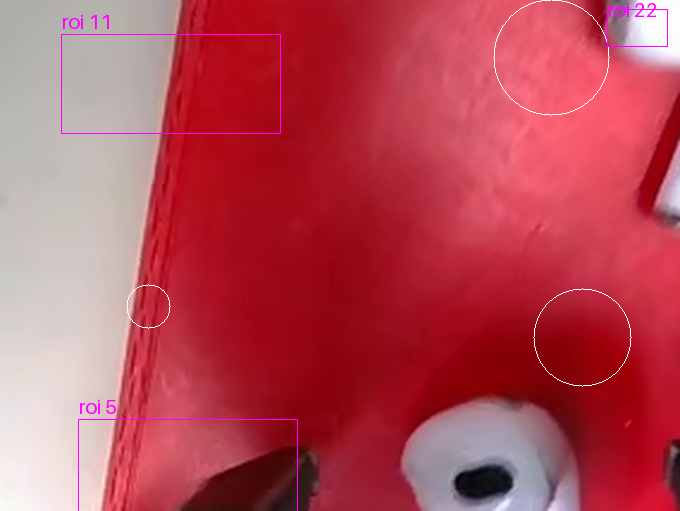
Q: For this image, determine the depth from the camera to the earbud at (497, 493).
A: About 0.100 metres.
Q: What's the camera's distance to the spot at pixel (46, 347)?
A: That's 0.108 metres.
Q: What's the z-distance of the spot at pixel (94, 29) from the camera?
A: I'd say 0.098 metres.
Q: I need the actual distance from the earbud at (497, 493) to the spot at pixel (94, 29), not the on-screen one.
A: 0.063 metres or so.
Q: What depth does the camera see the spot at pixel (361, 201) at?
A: 0.100 metres, roughly.
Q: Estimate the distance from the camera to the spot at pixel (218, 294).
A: 0.102 metres from the camera.
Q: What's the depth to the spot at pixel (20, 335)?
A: Approximately 0.107 metres.
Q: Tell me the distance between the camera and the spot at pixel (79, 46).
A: Depth: 0.098 metres.
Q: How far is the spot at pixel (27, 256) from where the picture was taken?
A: 0.104 metres, roughly.
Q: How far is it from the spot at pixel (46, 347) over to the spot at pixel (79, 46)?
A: Close to 0.033 metres.
